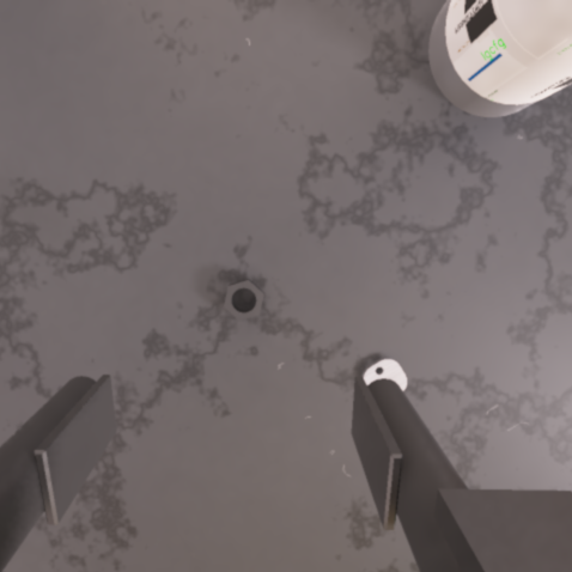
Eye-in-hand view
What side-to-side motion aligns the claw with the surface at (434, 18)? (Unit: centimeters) 8.1 cm right
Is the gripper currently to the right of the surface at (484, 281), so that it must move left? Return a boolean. false
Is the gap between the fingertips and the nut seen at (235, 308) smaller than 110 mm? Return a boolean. true
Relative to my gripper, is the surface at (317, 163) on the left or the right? right
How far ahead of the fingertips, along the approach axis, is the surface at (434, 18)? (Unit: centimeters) 9.4 cm
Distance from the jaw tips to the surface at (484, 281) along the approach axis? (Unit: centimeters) 7.7 cm
